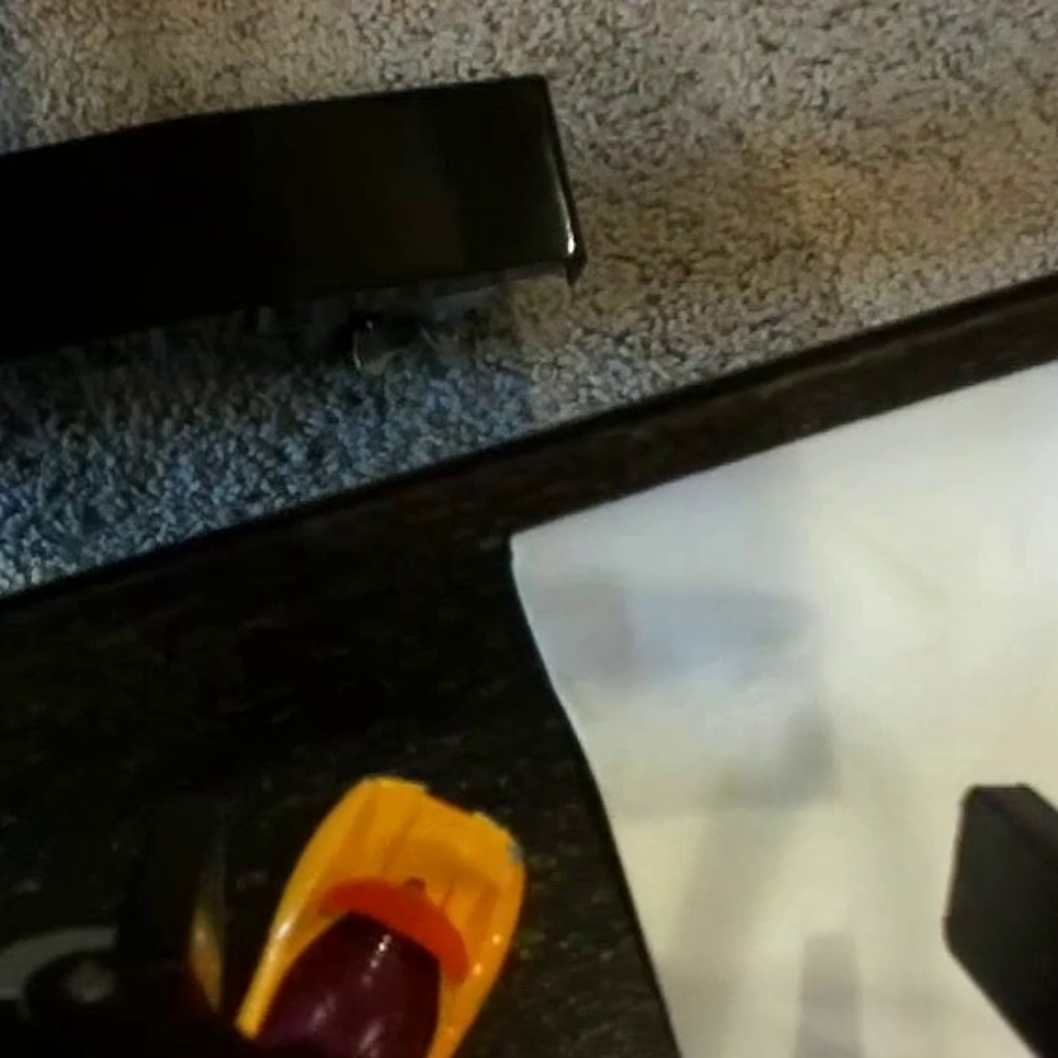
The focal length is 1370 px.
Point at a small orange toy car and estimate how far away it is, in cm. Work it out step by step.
Location: (405, 891)
Endpoints: (285, 892), (496, 977)
Apparent size = √((496 - 285)² + (977 - 892)²) = 227 px
Real size ≈ 3.0 cm
Distance from the camera = focal length × real size / apparent size = 1370 × 3.0 / 227 = 18.1 cm
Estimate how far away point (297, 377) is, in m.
0.601
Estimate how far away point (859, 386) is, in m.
0.202
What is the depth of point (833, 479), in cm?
20.0
